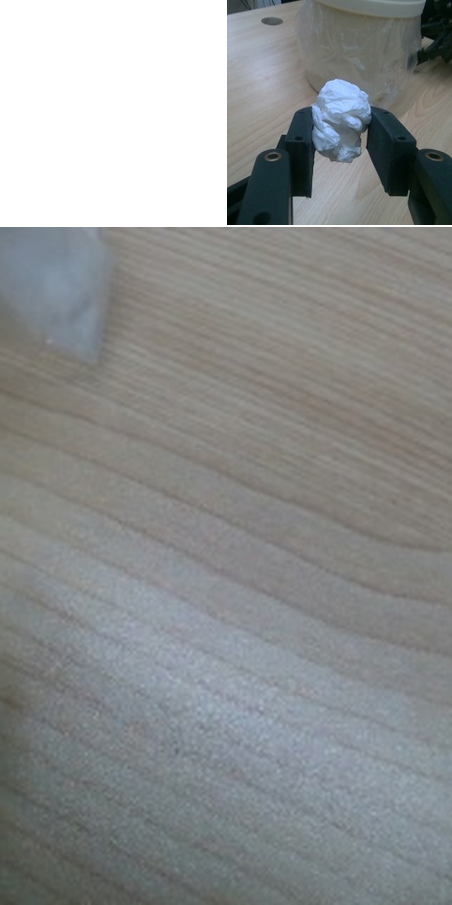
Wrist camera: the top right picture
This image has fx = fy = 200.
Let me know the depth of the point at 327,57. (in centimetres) Its depth is about 23.6 cm.
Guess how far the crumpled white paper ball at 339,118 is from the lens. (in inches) Close to 3.7 in.
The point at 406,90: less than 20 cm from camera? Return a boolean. false
